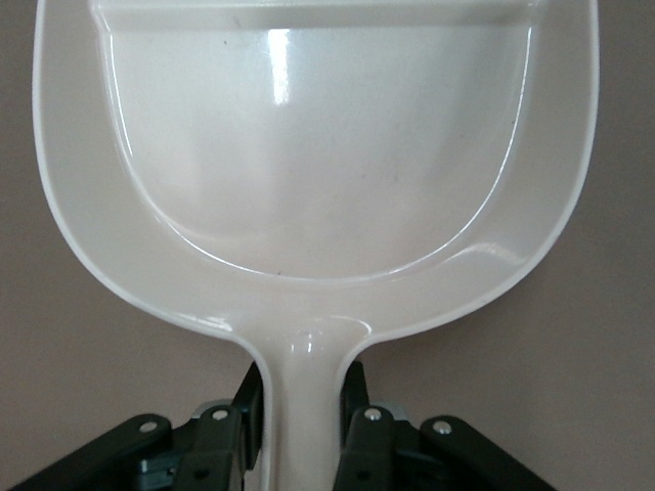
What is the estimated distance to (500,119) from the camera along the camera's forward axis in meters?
0.19

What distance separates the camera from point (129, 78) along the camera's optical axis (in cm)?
20.1

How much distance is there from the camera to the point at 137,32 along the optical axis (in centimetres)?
19.9

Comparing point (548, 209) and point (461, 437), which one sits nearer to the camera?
point (461, 437)

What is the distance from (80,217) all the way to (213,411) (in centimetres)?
9.7

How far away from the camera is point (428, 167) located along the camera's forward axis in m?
0.20

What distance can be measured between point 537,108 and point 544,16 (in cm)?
4.4

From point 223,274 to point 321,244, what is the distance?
0.05 meters

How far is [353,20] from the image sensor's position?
7.65 inches

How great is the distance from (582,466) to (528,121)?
178mm

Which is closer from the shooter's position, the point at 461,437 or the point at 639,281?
the point at 461,437

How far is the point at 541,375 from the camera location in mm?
202

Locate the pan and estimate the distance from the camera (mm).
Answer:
(318,154), 198 mm

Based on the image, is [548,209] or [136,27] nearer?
[548,209]

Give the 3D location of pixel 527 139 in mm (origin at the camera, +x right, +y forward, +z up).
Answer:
(92, 185, 52)

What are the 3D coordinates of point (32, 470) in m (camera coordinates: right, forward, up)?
(-0.162, 0.214, -0.120)

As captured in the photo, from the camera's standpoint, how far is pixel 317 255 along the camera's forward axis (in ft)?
0.65

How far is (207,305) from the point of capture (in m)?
0.16
